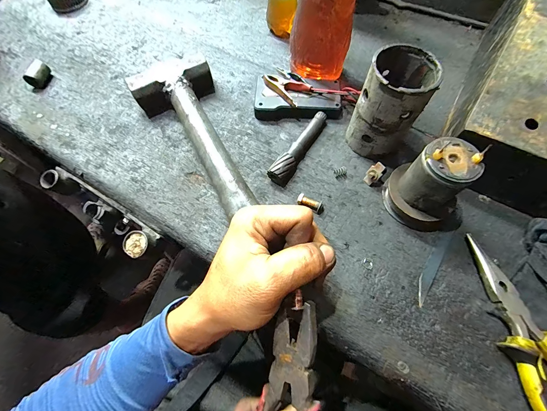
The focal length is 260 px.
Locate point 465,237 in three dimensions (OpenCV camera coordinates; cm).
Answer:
(21.1, 3.5, 28.9)

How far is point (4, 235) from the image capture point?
19.33 inches

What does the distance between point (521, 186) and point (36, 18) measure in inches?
31.64

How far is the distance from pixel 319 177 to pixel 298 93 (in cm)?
12.5

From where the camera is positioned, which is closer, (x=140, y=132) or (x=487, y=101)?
(x=487, y=101)

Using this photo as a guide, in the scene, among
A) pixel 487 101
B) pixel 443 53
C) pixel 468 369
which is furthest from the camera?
pixel 443 53

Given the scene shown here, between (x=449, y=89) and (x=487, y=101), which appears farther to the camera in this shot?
(x=449, y=89)

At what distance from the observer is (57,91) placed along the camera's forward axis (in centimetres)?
41.0

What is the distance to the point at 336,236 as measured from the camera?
294 millimetres

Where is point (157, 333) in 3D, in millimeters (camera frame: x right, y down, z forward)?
(-96, 105, 216)

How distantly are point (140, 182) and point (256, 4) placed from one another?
41.3 cm

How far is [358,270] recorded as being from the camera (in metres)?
0.277

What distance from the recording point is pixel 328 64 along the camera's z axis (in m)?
0.364

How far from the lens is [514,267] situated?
27.2 centimetres

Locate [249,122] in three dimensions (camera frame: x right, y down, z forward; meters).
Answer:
(-0.033, -0.115, 0.366)

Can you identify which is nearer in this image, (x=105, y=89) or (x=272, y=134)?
(x=272, y=134)

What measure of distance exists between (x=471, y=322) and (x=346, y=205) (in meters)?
0.165

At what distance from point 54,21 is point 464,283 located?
0.761 m

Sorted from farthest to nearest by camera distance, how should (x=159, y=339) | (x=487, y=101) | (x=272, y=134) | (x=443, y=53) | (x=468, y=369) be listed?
(x=443, y=53) → (x=272, y=134) → (x=487, y=101) → (x=468, y=369) → (x=159, y=339)

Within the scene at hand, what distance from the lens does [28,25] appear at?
47.9 centimetres

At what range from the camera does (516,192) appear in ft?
0.948

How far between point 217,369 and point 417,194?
40.0cm

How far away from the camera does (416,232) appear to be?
294mm
